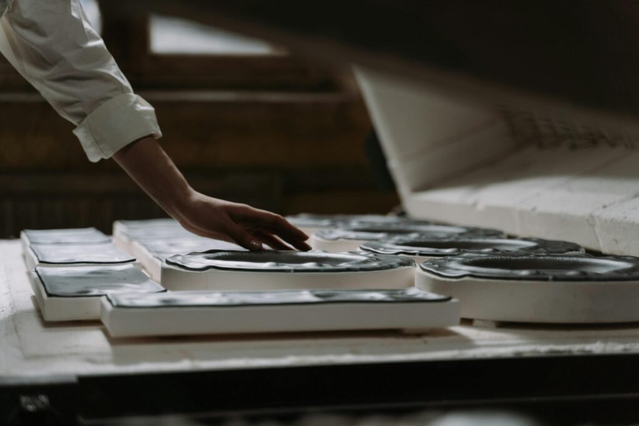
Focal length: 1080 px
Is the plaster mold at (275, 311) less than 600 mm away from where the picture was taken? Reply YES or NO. NO
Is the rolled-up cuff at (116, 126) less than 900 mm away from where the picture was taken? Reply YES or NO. NO
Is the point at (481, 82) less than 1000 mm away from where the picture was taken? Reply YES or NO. YES
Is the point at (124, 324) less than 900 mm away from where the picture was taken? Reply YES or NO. NO
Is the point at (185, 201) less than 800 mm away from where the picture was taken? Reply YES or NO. NO
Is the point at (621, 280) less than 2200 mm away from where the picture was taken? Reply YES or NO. YES
